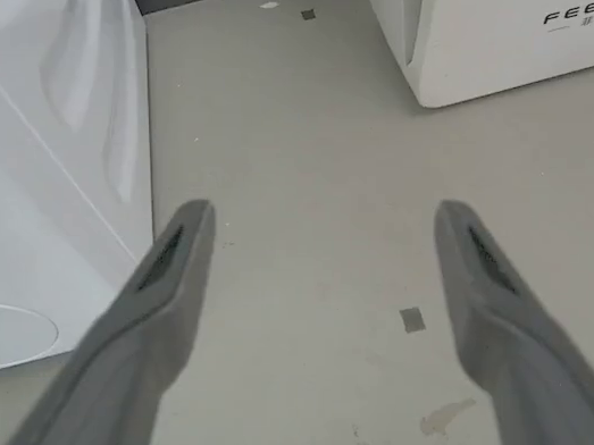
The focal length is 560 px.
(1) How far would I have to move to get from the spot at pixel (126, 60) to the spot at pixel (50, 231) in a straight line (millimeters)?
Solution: 347 mm.
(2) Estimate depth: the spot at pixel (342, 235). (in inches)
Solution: 20.9 in.
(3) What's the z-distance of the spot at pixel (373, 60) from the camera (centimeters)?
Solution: 65.9 cm.
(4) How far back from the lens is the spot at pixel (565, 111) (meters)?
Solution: 0.560 m.
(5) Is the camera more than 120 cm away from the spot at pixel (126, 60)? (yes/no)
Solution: No.
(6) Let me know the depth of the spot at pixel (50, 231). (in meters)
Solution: 0.347 m.
